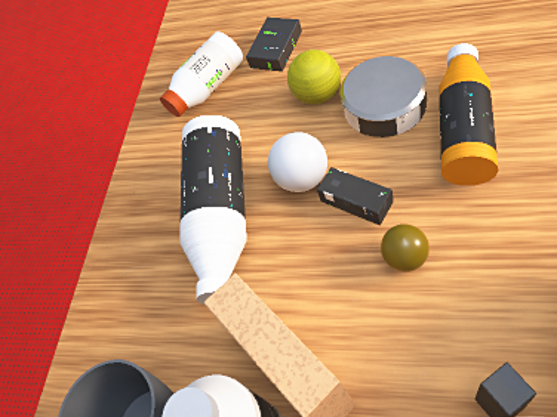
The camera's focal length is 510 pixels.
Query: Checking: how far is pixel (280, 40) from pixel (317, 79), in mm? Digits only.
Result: 111
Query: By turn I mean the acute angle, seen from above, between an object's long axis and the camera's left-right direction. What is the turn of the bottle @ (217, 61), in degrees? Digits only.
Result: 51
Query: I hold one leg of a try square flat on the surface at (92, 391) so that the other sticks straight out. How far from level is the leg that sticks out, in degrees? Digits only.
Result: 3
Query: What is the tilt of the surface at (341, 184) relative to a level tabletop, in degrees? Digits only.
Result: 0
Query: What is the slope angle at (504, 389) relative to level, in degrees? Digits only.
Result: 0
